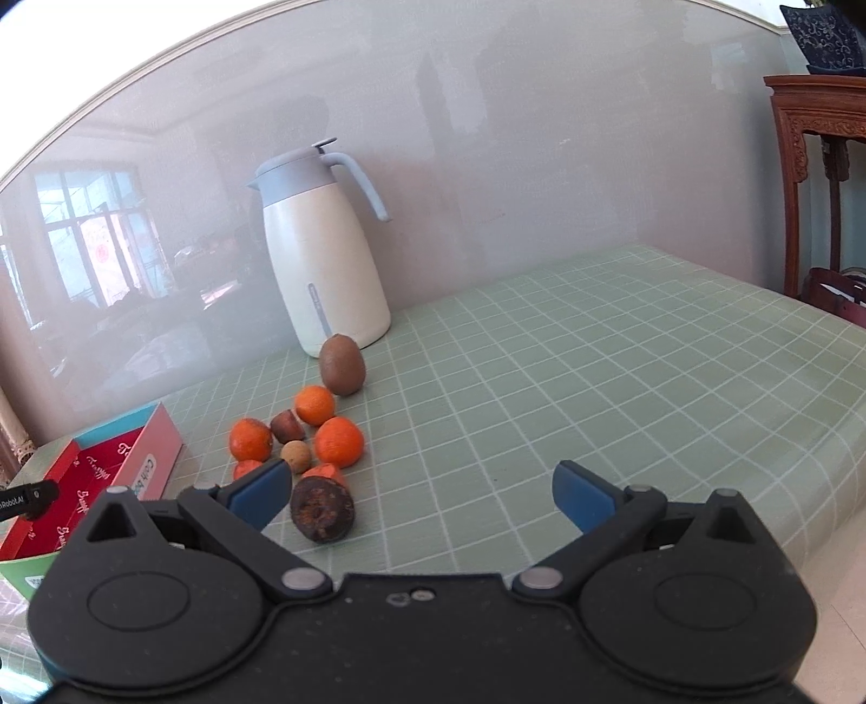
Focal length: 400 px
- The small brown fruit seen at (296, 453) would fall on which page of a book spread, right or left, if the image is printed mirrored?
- right
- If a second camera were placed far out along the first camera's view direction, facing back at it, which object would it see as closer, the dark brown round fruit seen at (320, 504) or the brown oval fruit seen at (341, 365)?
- the brown oval fruit
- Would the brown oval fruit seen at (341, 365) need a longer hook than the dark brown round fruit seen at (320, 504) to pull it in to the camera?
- yes
